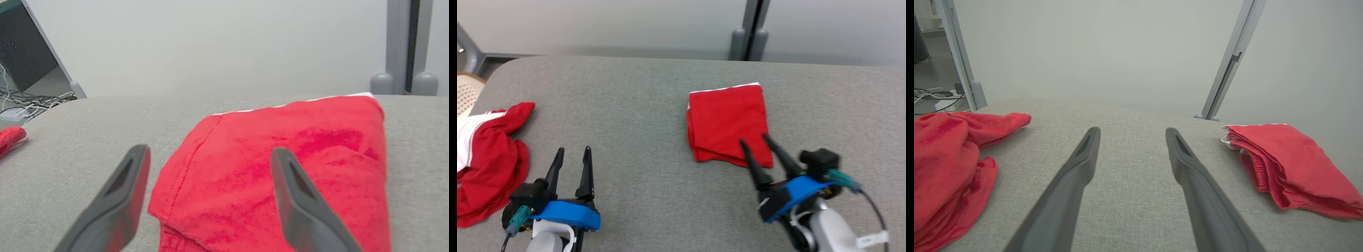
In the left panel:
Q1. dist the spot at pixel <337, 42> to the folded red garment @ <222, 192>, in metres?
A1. 0.500

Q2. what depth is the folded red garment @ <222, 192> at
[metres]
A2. 0.202

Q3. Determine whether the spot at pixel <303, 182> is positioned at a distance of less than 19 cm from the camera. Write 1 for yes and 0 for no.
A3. 1

